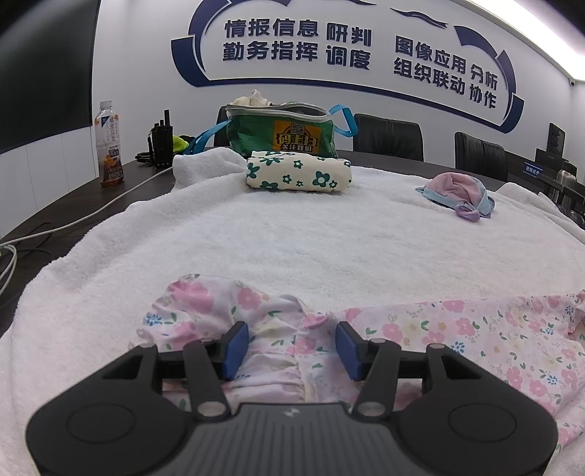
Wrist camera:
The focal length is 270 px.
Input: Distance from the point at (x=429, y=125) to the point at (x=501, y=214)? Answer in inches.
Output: around 95.9 in
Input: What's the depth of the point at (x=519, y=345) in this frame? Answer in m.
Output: around 0.137 m
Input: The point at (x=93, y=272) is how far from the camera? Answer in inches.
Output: around 7.9 in
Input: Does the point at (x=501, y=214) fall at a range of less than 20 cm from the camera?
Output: no
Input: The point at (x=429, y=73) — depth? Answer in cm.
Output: around 196.5 cm
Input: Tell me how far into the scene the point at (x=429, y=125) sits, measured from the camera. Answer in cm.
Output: around 227.6 cm
